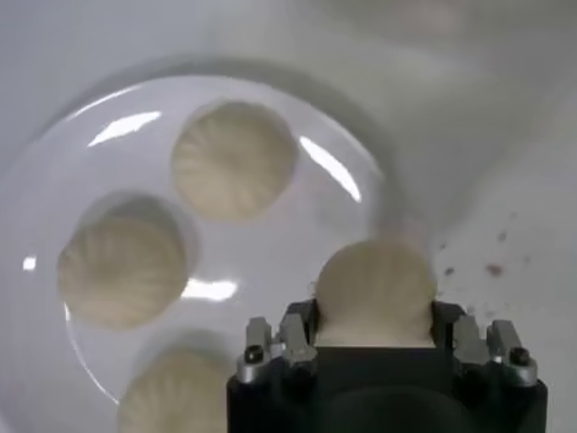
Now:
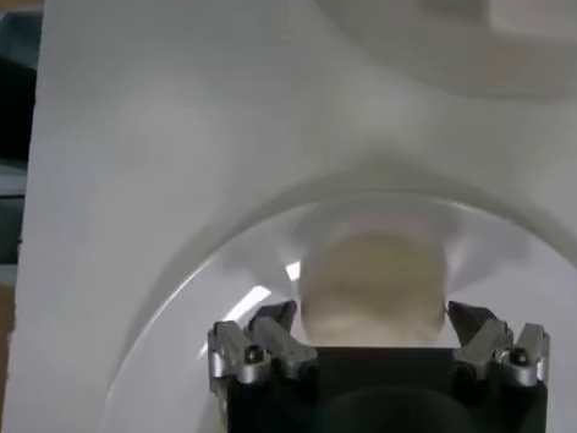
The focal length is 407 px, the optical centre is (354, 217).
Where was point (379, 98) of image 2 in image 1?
[283, 10]
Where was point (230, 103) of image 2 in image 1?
out of view
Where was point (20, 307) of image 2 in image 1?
out of view
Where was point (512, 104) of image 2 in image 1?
[390, 46]
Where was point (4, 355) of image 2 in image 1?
out of view
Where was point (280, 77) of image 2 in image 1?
out of view
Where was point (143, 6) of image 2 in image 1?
out of view
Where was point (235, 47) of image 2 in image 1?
out of view
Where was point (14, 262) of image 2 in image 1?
out of view
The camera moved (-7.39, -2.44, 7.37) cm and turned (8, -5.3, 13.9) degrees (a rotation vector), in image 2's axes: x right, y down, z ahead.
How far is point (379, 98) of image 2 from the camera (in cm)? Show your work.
Same point in image 1: (283, 10)
Lens distortion: small
Without the rotation = (283, 10) rotated by (-8, 5.3, -13.9) degrees = (286, 96)
Disparity in x = 286 - 379 = -93 px
Pixels from centre = 286 - 354 = -68 px
Depth = (focal length * move right - pixels from centre * move ahead) / disparity = (407 * (-7.39) - (-68) * 7.37) / (-93) = (-3007.73 - (-501.16)) / (-93) = -2506.57 / (-93) = 27.0 cm
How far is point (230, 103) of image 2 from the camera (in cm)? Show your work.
Same point in image 1: out of view, so can't triangulate
Depth by eye ~ 26.4 cm
